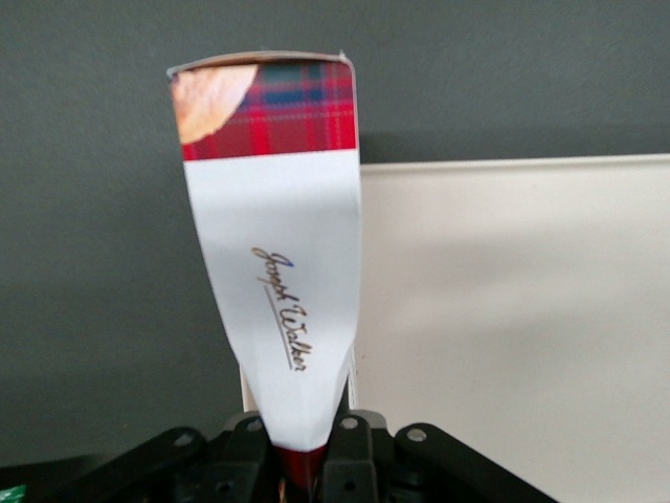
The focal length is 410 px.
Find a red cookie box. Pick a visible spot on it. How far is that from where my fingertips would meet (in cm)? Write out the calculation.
Where the fingertips would meet: pixel (307, 387), depth: about 16.3 cm
Red cookie box: pixel (273, 252), depth: about 10.0 cm
Forward = object depth - fingertip depth = 10.0 - 16.3 = -6.3 cm
Right of the fingertips: about -0.4 cm
Down from the fingertips: about -5.4 cm
Straight-line distance = sqrt(forward^2 + right^2 + down^2) = sqrt((-6.3)^2 + (-0.4)^2 + (-5.4)^2) = 8.3 cm
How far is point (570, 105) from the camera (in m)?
0.24
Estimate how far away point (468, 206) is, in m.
0.25
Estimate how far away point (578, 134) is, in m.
0.25
